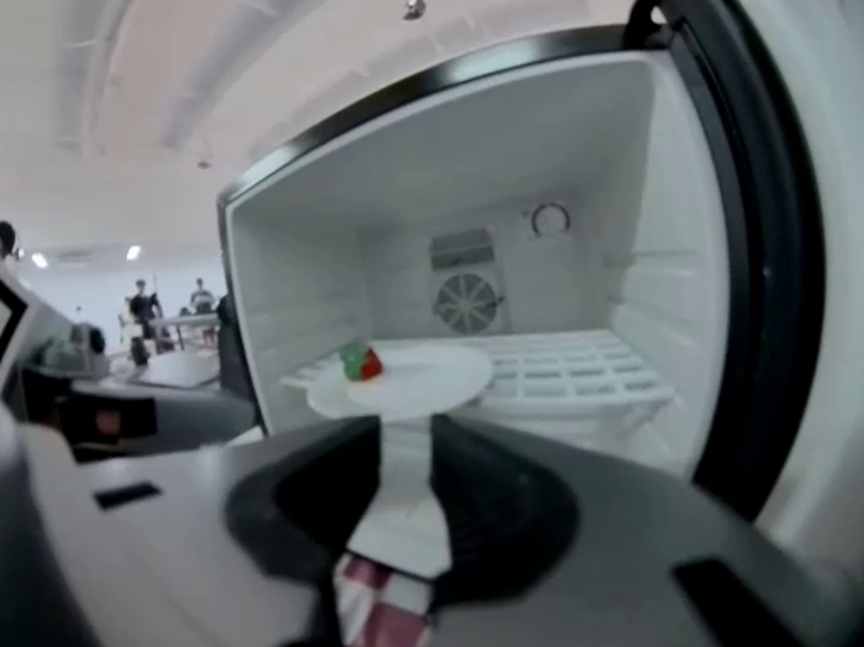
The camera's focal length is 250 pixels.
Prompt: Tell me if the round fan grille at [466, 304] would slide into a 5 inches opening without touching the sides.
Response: yes

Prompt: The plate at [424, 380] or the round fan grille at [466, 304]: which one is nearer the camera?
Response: plate

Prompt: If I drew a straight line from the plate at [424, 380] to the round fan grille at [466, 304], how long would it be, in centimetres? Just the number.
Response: 16.5

